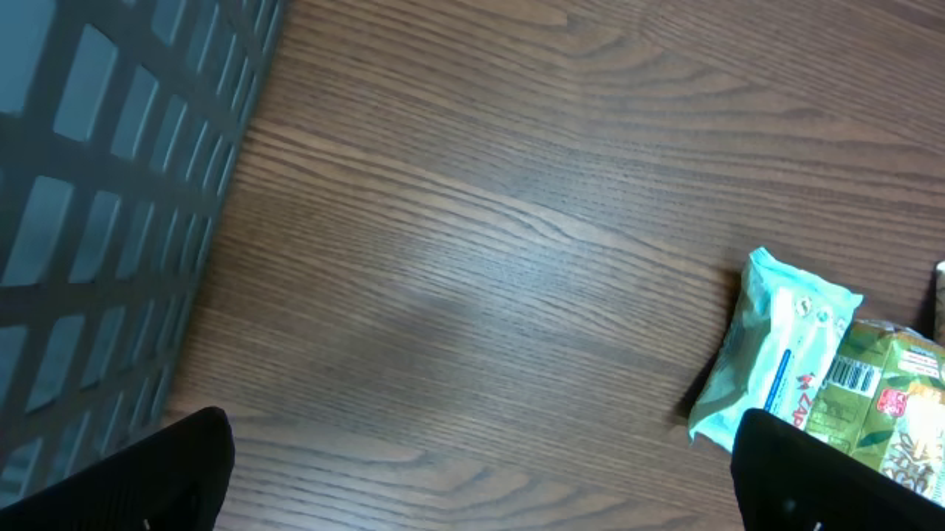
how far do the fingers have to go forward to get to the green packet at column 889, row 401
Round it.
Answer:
approximately 15 cm
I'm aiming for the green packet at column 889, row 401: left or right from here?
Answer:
right
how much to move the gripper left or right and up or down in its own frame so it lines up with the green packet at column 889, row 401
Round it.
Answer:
right by 25 cm and down by 13 cm
